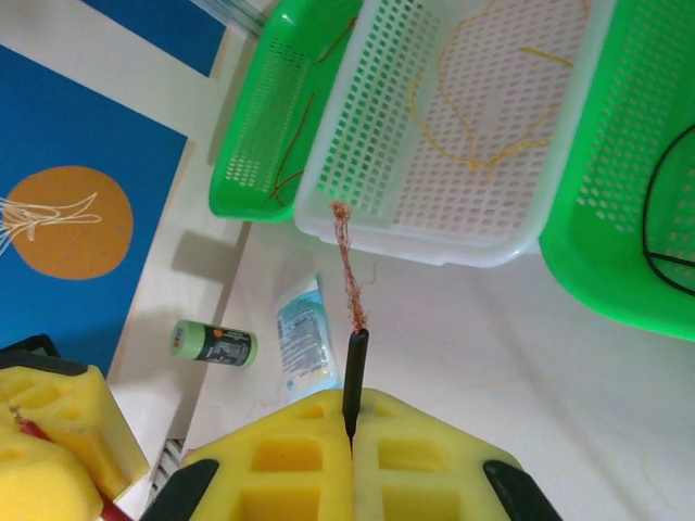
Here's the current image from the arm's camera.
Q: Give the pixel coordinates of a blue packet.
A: (305,347)
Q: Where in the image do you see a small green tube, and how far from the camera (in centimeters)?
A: (212,345), 55.8 cm
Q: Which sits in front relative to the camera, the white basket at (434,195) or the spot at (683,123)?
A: the spot at (683,123)
